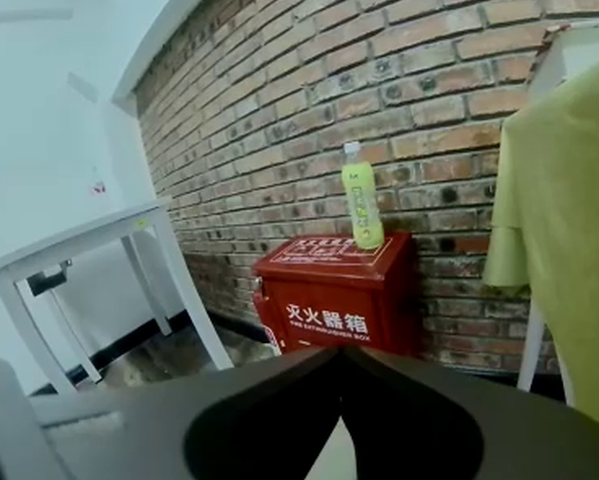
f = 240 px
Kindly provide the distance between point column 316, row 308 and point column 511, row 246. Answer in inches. 16.7
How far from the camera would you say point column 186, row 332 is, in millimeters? 1449
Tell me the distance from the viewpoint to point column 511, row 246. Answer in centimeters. 35.6
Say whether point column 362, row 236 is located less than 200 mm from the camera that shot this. No.
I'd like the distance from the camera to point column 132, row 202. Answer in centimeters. 133.3
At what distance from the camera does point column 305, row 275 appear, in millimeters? 510
